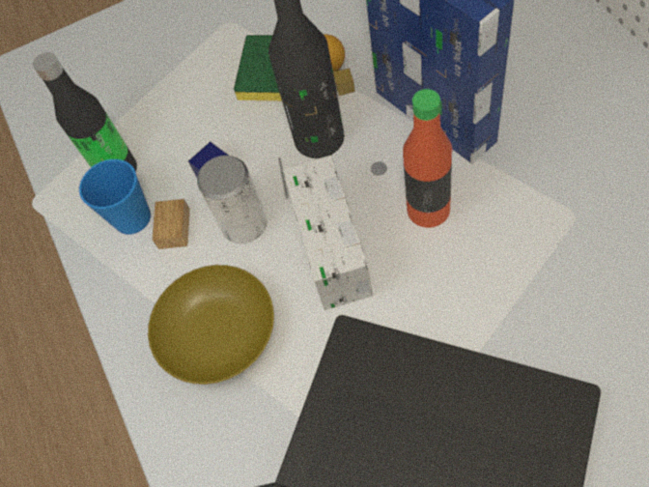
Estimate the distance between the camera and the spot at (588, 400).
1) 49.4 inches 2) 32.8 inches
2) 32.8 inches

How far apart, point to point, are the can at (232, 198) and the sponge at (256, 71)?
1) 11.7 inches 2) 18.7 inches 3) 7.3 inches
1) 11.7 inches

The box at (328, 233) closer than 20 inches to the lens?
1) Yes 2) No
2) No

For the log: distance between the spot at (93, 378) and the spot at (449, 163)?
1) 222.7 inches 2) 50.4 inches 3) 105.9 inches
2) 50.4 inches

Tell me how far into the scene the sponge at (256, 71) sits, measured from the camera.
1) 44.3 inches 2) 27.4 inches
1) 44.3 inches

checking depth order, the spot at (510, 14) or the bowl at (211, 324) nearer the camera?
1) the bowl at (211, 324) 2) the spot at (510, 14)
2) the spot at (510, 14)

Estimate, in the real 3D scene, the distance from the spot at (588, 400) to the box at (328, 233).
1) 14.3 inches 2) 7.6 inches
1) 14.3 inches

Camera-wise, the can at (232, 198) or the spot at (93, 378), which is closer?
1) the can at (232, 198) 2) the spot at (93, 378)
1) the can at (232, 198)

